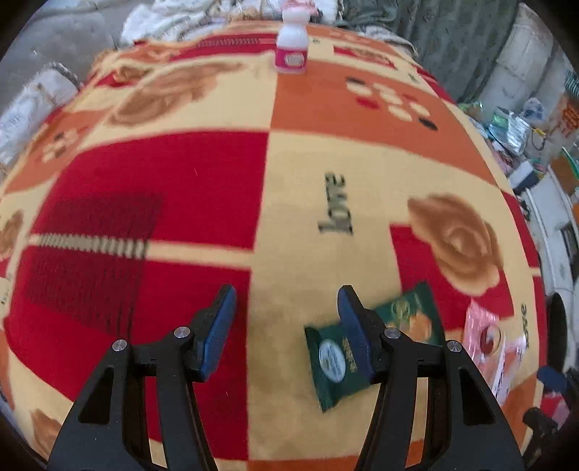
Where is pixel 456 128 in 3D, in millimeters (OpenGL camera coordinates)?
(290, 186, -265)

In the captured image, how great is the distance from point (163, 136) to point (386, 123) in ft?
0.82

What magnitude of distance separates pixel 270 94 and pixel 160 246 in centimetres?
21.0

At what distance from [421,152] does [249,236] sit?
0.21 metres

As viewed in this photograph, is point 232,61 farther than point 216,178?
Yes

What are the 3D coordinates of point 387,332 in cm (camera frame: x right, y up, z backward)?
(4.0, -3.8, -7.6)

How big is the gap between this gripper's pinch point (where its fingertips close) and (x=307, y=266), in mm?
23

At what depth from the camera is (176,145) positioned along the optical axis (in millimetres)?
178

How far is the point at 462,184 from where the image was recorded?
7.66 inches

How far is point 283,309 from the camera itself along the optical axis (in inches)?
4.90

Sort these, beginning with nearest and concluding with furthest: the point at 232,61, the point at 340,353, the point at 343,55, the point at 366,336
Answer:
the point at 366,336 < the point at 340,353 < the point at 232,61 < the point at 343,55

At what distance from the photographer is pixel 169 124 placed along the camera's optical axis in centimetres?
19.3

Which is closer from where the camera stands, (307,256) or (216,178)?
(307,256)

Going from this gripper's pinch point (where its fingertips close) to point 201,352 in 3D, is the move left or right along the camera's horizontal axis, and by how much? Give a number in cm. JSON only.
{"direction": "left", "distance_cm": 3.1}

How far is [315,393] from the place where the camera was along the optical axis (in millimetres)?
103

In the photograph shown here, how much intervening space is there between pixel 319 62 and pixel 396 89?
0.470ft

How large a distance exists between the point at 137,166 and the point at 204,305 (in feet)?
0.47

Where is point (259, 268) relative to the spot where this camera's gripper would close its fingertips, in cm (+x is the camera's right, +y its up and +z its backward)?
(-1.6, 1.6, -0.4)

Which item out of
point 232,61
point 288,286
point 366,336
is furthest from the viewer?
point 232,61

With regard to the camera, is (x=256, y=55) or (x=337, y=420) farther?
(x=256, y=55)

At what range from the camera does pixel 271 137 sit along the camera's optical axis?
18.9cm

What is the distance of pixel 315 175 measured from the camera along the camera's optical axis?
172 mm

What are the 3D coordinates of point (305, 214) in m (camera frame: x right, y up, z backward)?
(0.013, 0.016, -0.155)

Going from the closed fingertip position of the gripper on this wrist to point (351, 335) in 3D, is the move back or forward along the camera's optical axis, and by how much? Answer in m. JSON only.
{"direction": "back", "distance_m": 0.039}

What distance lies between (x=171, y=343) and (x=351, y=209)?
0.14m

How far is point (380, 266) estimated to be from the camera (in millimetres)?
142

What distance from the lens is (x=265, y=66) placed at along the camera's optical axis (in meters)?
0.27
